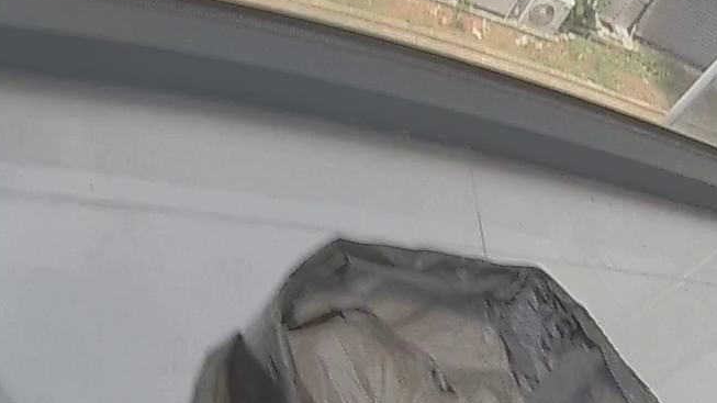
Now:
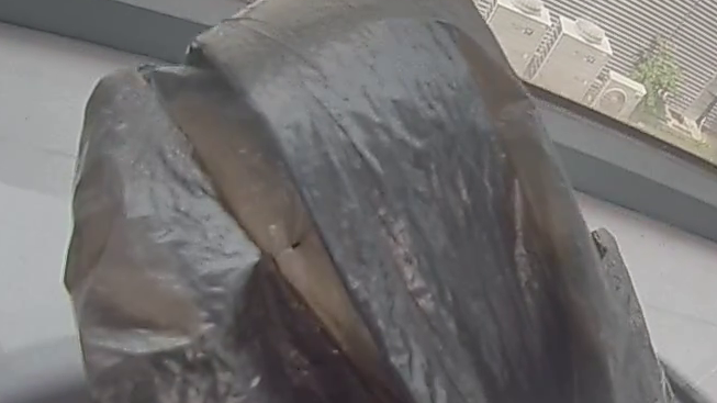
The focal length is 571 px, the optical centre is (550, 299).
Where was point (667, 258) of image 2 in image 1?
[602, 213]
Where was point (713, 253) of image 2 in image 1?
[648, 204]
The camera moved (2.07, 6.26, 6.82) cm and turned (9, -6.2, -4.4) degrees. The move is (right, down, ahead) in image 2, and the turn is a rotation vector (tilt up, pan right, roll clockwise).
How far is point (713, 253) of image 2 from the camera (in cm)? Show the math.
Match in image 1: (648, 204)
Lens distortion: small
Without the rotation = (648, 204) rotated by (-9, 6.2, 4.4) degrees = (715, 304)
Parallax in y = 304 - 253 = 51 px
Pixels from centre = 304 - 299 = 5 px
Depth = (focal length · move down - pixels from centre · move ahead) / parallax = (571 · 6.26 - 5 · 6.82) / 51 = (3574.46 - 34.1) / 51 = 3540.36 / 51 = 69.4 cm
